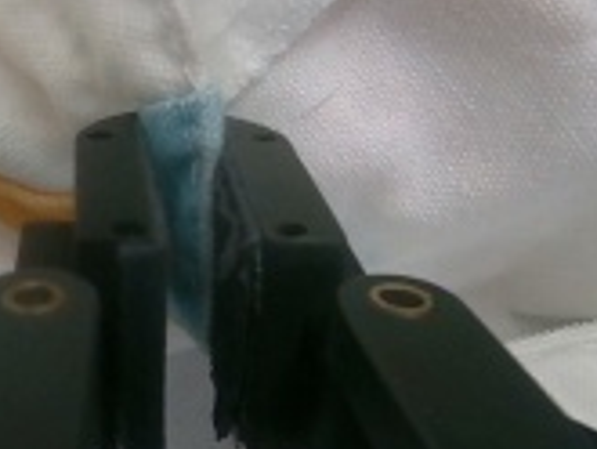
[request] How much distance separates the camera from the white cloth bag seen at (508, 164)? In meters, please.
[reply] Depth: 0.144 meters.
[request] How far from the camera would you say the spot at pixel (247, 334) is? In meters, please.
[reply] It's 0.088 meters away.
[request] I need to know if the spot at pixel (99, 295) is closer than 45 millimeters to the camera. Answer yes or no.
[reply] no
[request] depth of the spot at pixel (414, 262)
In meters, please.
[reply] The camera is 0.150 meters from the spot at pixel (414, 262).
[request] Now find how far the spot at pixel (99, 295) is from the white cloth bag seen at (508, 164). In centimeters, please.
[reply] I'd say 8.4 centimeters.
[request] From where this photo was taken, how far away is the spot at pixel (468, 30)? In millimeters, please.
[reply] The spot at pixel (468, 30) sits about 140 millimeters away.
